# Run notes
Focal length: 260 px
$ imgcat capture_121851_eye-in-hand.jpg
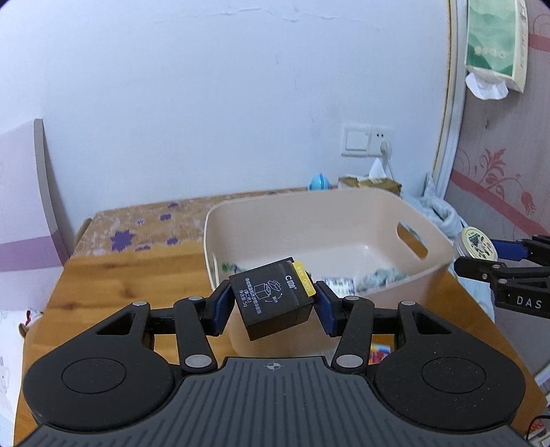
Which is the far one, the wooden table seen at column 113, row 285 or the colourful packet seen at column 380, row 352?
the wooden table
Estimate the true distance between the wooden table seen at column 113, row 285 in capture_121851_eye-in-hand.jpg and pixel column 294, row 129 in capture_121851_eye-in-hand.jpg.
0.526 m
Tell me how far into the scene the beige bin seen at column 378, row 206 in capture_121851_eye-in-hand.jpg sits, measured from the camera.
0.414 m
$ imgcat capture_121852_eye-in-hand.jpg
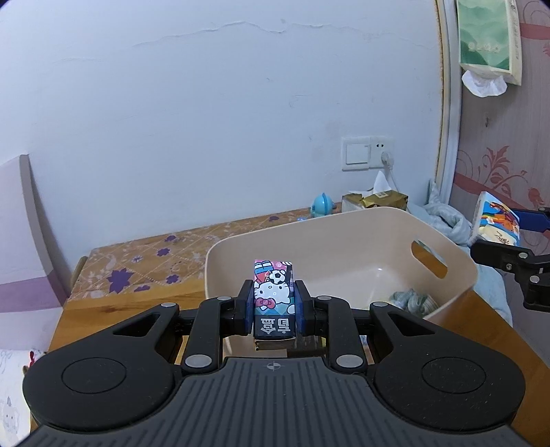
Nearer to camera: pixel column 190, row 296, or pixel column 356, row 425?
pixel column 356, row 425
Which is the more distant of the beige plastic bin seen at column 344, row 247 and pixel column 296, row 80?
pixel column 296, row 80
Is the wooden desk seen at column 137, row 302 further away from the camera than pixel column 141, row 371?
yes
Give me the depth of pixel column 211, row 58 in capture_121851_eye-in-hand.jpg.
0.467 m
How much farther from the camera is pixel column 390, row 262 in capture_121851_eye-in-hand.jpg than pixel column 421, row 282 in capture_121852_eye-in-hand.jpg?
0.069 m
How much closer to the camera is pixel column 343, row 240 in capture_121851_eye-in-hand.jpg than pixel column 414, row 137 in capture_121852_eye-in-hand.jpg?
0.220 m
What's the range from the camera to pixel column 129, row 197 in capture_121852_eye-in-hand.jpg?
0.525 m
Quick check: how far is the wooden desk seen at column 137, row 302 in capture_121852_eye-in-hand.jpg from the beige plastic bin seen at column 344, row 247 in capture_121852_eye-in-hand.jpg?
0.358 m
